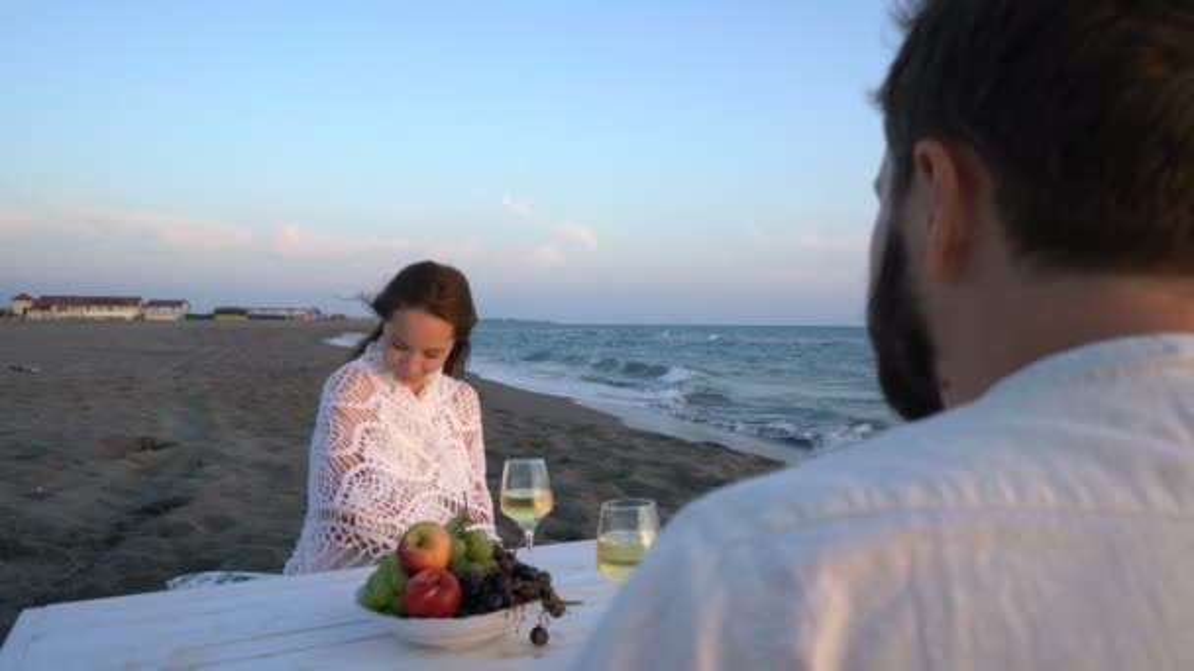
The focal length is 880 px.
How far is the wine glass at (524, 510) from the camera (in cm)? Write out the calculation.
Edges: (529, 457), (529, 553)
True size ≈ 26.7 cm
Apparent size = 553 - 457 = 96 px
Distance = focal length · true size / apparent size = 880 · 26.7 / 96 = 244.8 cm
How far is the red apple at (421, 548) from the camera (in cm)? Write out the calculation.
Edges: (397, 548), (452, 548)
True size ≈ 12.2 cm
Apparent size = 452 - 397 = 55 px
Distance = focal length · true size / apparent size = 880 · 12.2 / 55 = 195.2 cm
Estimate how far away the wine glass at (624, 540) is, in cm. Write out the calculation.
Edges: (622, 498), (622, 582)
True size ≈ 19.8 cm
Apparent size = 582 - 498 = 84 px
Distance = focal length · true size / apparent size = 880 · 19.8 / 84 = 207.4 cm
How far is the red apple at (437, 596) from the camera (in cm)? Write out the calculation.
Edges: (404, 593), (463, 593)
True size ≈ 12.7 cm
Apparent size = 463 - 404 = 59 px
Distance = focal length · true size / apparent size = 880 · 12.7 / 59 = 189.4 cm
